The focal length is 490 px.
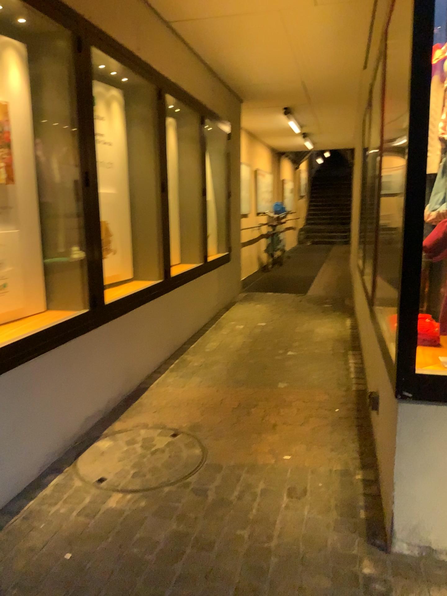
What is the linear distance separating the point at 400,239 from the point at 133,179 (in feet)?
8.73

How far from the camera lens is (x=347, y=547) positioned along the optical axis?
5.95ft

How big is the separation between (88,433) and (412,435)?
179 cm

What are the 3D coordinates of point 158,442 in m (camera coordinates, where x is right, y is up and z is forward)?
(-0.34, -0.81, 2.64)

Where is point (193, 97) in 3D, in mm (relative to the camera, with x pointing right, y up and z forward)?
(-278, 1842, 4703)

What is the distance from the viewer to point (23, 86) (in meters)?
2.53

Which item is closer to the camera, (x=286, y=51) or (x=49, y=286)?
(x=49, y=286)

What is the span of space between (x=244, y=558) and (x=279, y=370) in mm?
2073

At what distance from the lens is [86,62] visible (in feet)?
8.67

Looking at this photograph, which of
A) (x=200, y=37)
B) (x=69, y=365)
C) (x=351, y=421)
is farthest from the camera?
(x=200, y=37)

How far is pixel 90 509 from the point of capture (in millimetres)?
2037

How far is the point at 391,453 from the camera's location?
68.0 inches

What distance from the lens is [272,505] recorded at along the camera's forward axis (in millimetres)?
2072

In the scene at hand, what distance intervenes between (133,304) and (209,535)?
188 cm

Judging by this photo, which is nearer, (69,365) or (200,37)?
(69,365)

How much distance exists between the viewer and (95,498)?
212 cm

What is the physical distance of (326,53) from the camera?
442cm

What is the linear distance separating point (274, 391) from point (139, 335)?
106 centimetres

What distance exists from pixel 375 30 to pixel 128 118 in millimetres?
1870

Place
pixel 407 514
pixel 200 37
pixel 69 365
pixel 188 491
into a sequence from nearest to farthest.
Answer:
pixel 407 514 → pixel 188 491 → pixel 69 365 → pixel 200 37

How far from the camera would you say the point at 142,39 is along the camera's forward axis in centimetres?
348

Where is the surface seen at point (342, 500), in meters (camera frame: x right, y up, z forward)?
(0.51, -0.89, 2.10)

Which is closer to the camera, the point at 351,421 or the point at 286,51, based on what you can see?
the point at 351,421
